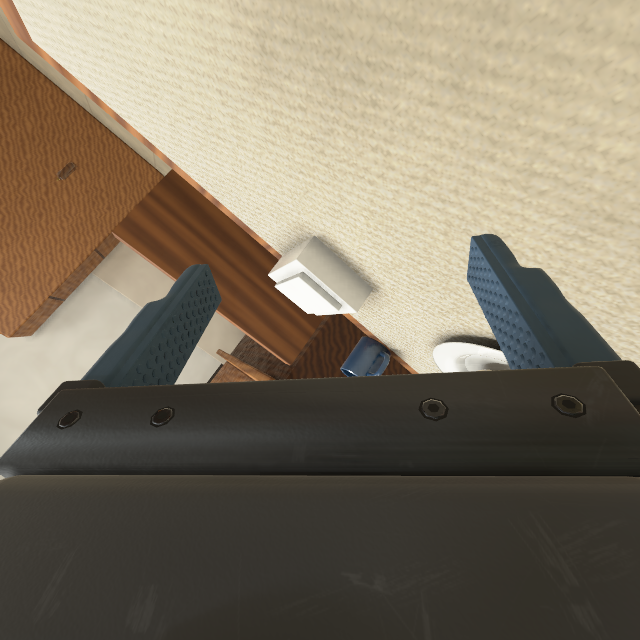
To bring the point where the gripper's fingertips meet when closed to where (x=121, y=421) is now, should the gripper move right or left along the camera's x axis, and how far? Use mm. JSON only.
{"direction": "left", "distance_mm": 45}

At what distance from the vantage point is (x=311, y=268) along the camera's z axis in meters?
0.482

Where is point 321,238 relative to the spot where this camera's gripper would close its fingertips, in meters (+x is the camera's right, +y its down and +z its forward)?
(-0.004, -0.092, 0.330)

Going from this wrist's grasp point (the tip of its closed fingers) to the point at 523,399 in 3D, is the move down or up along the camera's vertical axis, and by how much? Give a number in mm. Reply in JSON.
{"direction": "down", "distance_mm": 35}

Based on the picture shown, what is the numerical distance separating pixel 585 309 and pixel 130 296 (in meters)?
3.463

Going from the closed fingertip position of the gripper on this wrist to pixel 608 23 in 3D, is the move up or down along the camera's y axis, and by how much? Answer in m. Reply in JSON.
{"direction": "up", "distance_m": 0.108}

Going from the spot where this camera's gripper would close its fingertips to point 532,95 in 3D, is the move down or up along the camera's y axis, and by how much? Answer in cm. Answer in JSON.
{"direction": "up", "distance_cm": 10.2}

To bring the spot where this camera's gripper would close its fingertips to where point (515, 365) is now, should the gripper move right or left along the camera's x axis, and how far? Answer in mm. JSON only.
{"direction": "right", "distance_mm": 51}

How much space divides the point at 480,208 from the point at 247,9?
0.227 m

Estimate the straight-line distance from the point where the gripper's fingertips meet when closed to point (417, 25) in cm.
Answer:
15.8

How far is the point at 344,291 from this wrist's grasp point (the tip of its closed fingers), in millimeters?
353

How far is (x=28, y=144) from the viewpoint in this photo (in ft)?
8.338

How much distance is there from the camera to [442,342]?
536 millimetres

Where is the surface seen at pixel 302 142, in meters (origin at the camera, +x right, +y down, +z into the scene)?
(-0.017, -0.172, 0.334)

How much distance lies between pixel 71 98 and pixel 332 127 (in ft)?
11.177

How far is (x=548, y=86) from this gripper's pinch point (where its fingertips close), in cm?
15.6

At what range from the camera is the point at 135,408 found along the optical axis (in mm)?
70

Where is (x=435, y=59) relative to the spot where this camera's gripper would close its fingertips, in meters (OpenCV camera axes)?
(0.062, -0.132, 0.052)

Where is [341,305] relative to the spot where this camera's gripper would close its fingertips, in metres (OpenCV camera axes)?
(0.026, 0.000, 0.366)

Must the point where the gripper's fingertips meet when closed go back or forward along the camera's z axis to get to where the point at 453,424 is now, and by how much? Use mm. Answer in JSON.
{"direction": "back", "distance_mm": 96}
